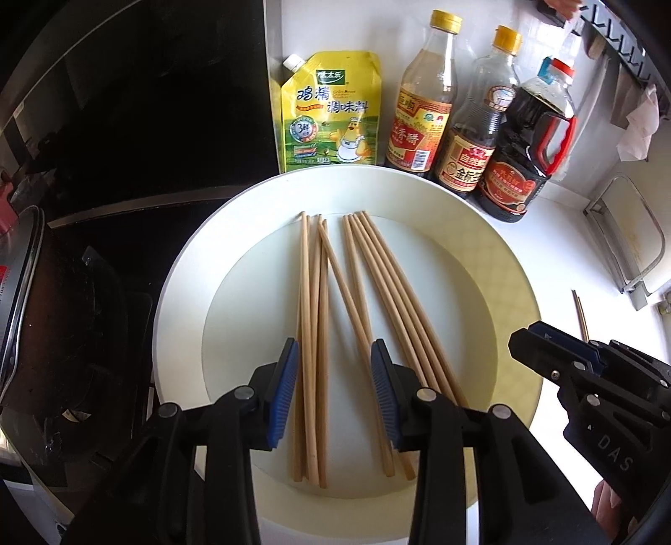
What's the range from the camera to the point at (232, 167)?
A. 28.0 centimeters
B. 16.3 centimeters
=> A. 28.0 centimeters
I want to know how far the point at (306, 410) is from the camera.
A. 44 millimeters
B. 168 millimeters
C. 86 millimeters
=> B. 168 millimeters
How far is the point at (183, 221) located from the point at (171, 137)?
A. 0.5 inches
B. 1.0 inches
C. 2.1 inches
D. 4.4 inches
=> D. 4.4 inches
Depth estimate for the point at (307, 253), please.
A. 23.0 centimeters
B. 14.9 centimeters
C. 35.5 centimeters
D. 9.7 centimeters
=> A. 23.0 centimeters
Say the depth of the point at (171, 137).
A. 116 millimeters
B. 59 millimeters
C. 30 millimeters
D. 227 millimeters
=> D. 227 millimeters
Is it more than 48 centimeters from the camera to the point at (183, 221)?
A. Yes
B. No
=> B. No
